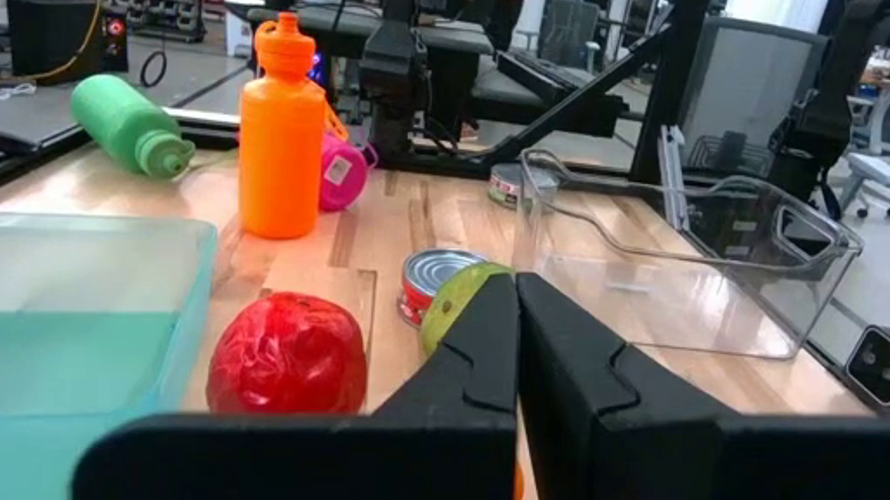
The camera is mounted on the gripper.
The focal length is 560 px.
Q: If this photo were converted to a disparity image with closer points shown lighter, which would be lighter, the orange bottle seen at [283, 106] or the apple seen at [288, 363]?
A: The apple.
Q: To hide the apple, which half of the photo should you cover, the right or left?
A: Left.
Q: Which way should the orange bottle seen at [283, 106] be pushed to move it toward the middle of the photo, right or left?
A: Right.
Q: Stitching this image onto the right end of a panorama, would the apple sit nearer the stitch line than the far edge?
A: Yes.
Q: Were the two exactly the same model, which would appear tinier in this gripper's view, the orange bottle seen at [283, 106] or the apple?
A: The orange bottle.
Q: If detections are sorted by top-left-origin y in ascending order, which comes first, the apple or the orange bottle seen at [283, 106]?
A: The orange bottle.
